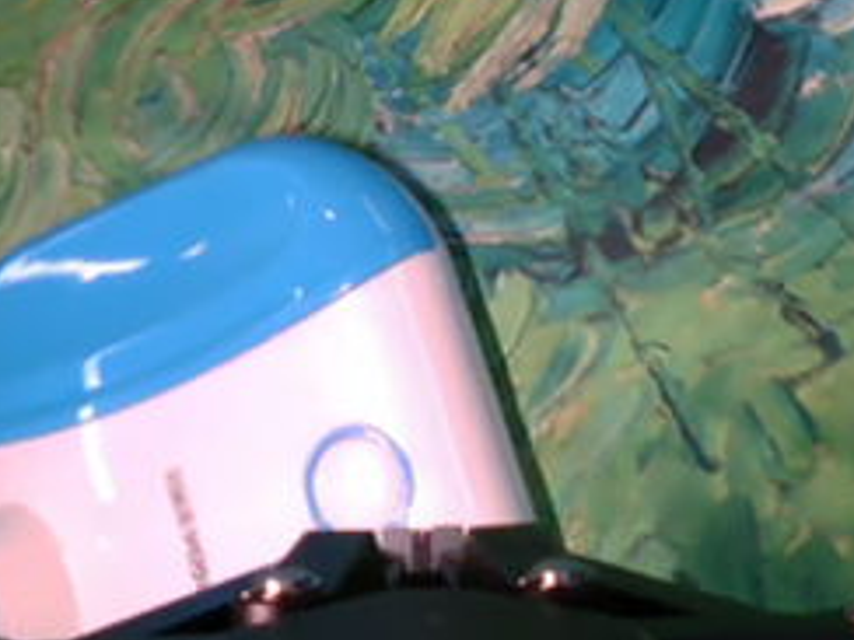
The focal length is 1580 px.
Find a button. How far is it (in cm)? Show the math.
Position in the image: (362, 466)
Edge pixels: (306, 477), (411, 477)
Span in the image = 411 - 306 = 105 px
True span ~ 2.5 cm
Distance from the camera = focal length * true span / span in the image = 1580 * 2.5 / 105 = 37.6 cm
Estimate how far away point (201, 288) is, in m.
0.380
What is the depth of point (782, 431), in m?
0.341
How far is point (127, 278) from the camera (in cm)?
39.1
